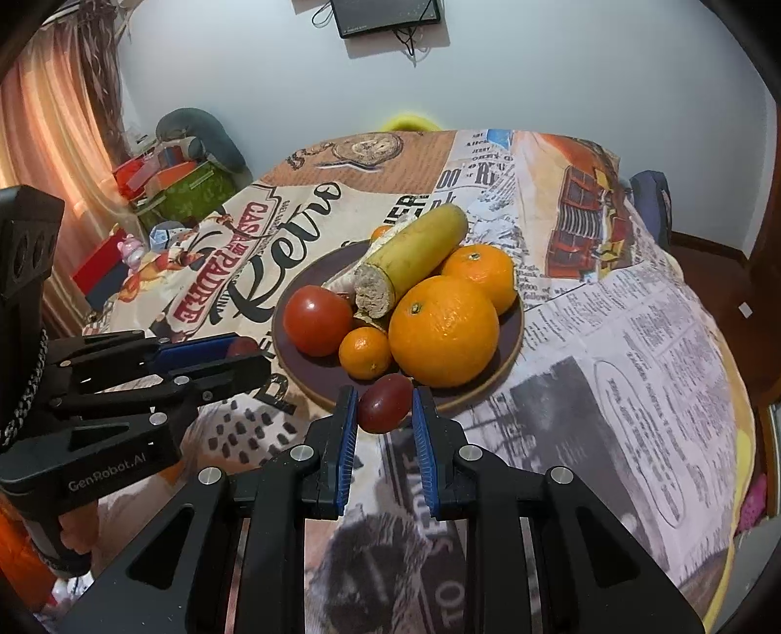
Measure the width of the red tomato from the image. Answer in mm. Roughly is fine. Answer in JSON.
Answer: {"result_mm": 48}
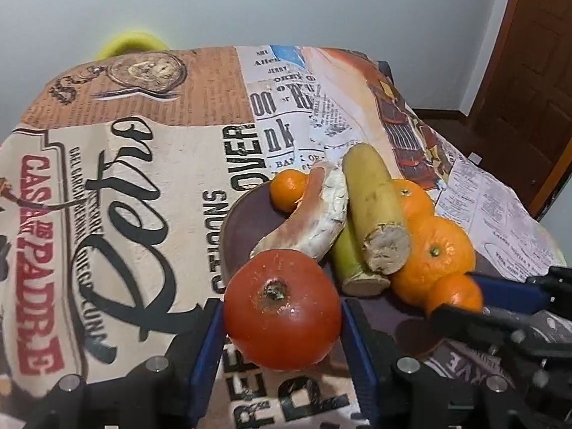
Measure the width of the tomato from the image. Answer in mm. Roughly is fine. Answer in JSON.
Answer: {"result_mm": 43}
